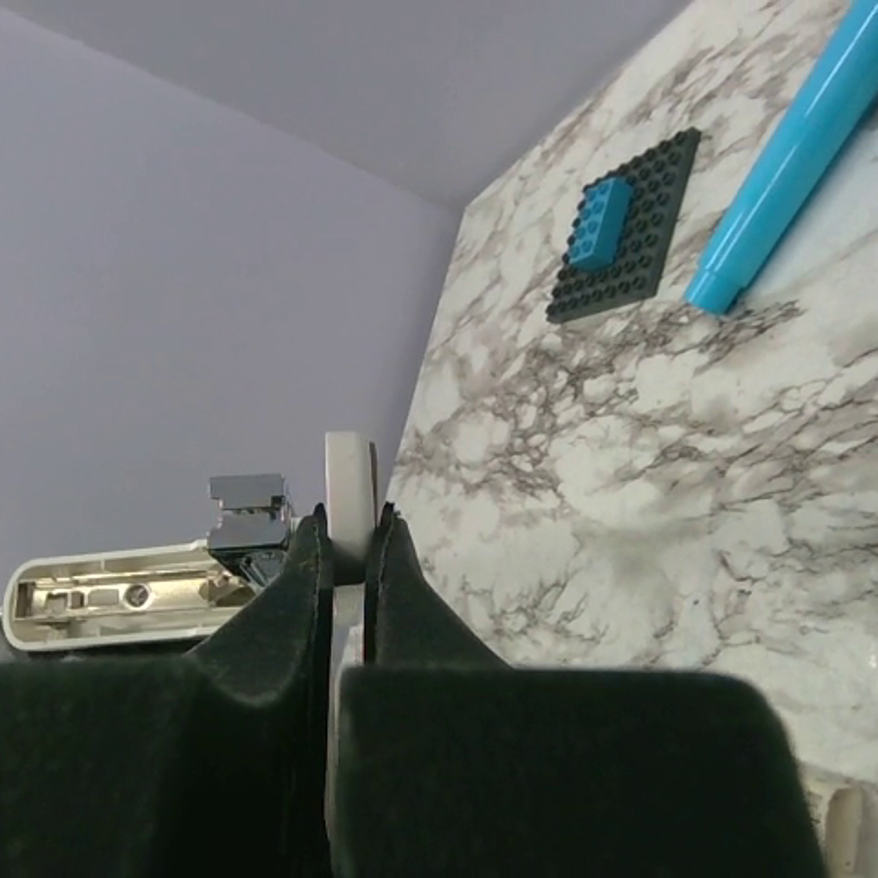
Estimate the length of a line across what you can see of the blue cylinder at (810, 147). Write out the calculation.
Physical span ≈ 3.2 cm
Opposite edges: (779, 125), (830, 161)
Span in the image = √((830 − 779)² + (161 − 125)²) = 62 px
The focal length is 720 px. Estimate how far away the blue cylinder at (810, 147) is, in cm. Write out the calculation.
Distance from the camera = focal length × physical span / span in the image = 720 × 3.2 / 62 = 37.2 cm
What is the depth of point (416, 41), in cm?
71.2
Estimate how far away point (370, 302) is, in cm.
92.3
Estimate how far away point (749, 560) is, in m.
0.347
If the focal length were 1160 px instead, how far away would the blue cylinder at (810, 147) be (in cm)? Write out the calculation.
Distance from the camera = focal length × physical span / span in the image = 1160 × 3.2 / 62 = 59.9 cm
